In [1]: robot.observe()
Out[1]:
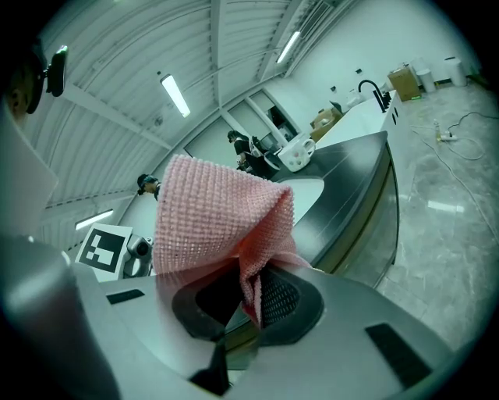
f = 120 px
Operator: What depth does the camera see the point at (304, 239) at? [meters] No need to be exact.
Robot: 0.2 m.
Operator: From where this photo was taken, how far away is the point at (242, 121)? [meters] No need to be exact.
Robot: 3.3 m.
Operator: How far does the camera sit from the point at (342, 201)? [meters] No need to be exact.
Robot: 0.2 m.
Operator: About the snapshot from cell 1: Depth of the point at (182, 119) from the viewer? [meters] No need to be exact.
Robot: 2.4 m.
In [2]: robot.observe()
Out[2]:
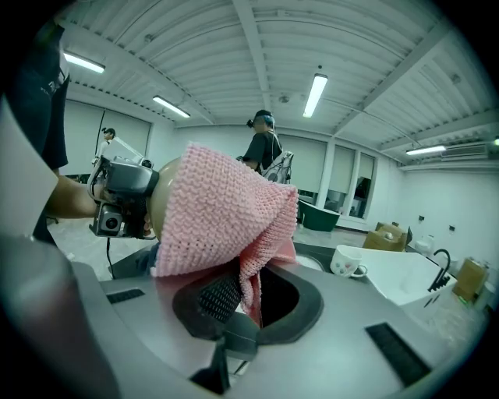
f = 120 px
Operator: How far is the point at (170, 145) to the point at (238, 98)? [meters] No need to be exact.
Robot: 2.9 m.
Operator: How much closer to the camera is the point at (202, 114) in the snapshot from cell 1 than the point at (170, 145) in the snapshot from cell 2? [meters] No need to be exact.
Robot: 0.7 m.
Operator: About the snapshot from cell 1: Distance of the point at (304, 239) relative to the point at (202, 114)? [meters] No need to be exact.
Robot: 3.8 m.
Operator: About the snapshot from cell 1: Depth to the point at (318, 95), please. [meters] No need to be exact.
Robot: 3.1 m.
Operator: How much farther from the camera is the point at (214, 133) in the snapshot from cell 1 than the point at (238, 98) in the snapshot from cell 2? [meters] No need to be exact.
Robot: 1.0 m.
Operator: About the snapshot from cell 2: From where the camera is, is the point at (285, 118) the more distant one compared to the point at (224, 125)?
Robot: No.
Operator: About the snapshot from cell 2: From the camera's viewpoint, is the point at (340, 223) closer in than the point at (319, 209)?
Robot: No.
